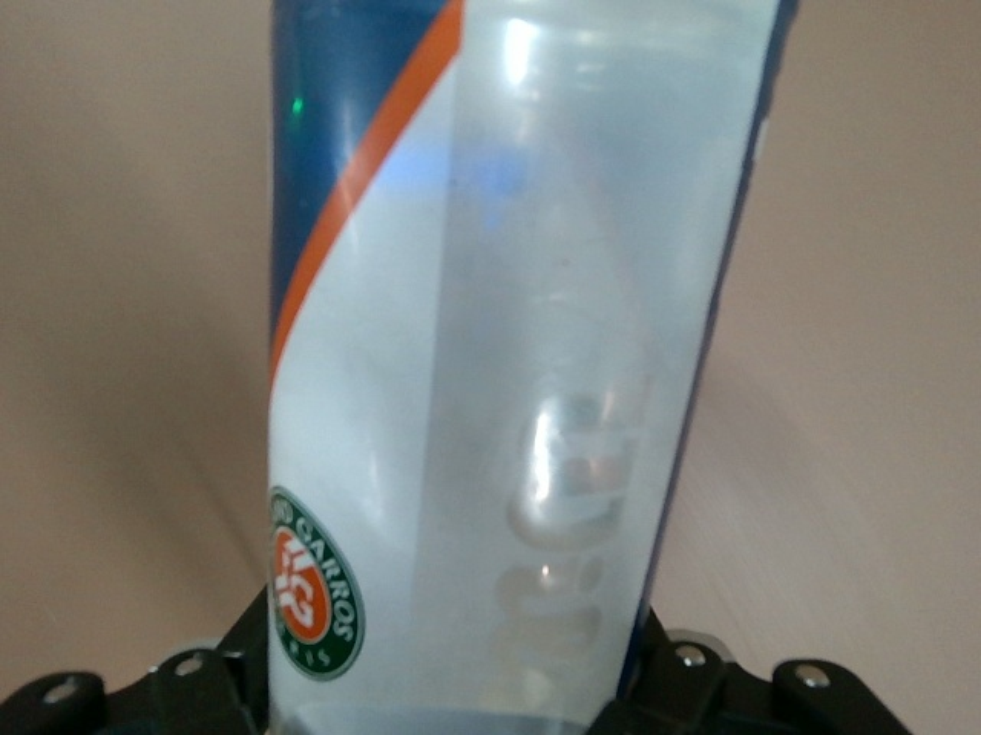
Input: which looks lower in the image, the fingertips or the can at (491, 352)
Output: the fingertips
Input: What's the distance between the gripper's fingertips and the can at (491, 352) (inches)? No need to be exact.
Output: 4 in
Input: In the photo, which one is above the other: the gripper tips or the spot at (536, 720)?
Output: the gripper tips
